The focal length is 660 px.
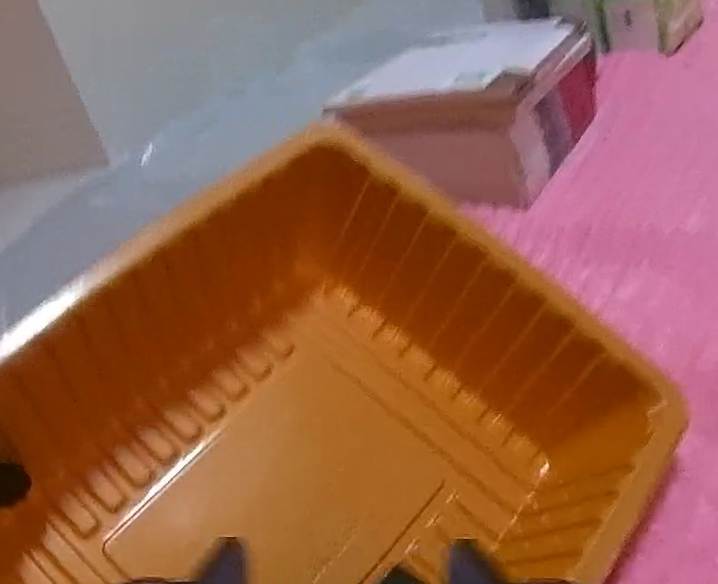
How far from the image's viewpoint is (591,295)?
15.45 inches

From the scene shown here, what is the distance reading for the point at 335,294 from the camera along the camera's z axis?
326 mm

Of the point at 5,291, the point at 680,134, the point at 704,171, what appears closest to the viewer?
the point at 704,171

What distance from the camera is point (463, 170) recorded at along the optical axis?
0.525 meters

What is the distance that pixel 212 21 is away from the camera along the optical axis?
1.288 m

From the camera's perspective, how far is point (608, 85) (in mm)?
710

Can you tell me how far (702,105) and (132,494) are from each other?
24.81 inches

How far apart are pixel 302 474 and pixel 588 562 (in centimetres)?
12.1

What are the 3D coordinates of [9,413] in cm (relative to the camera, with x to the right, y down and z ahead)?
(-12.4, 4.0, 21.4)

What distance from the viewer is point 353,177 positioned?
0.988 feet

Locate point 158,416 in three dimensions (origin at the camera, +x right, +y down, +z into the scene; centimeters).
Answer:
(-8.3, 5.0, 26.7)

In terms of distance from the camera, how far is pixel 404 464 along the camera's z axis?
282 mm

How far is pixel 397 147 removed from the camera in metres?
0.545

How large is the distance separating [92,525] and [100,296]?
89 mm

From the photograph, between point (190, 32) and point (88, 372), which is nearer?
point (88, 372)

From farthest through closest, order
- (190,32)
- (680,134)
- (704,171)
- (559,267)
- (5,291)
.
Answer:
(190,32)
(5,291)
(680,134)
(704,171)
(559,267)

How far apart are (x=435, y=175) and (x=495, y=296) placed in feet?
0.879

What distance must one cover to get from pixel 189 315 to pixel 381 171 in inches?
4.10

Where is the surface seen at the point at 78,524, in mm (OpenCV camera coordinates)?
(-109, 87, 233)

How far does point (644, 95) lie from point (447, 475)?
550 mm

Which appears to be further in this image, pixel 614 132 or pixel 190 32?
pixel 190 32

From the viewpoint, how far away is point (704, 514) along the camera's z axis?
0.242 m

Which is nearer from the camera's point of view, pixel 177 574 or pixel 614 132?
pixel 177 574
